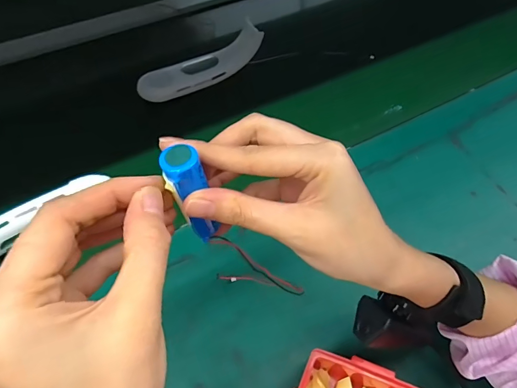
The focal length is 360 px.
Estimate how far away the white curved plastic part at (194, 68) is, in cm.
55.0
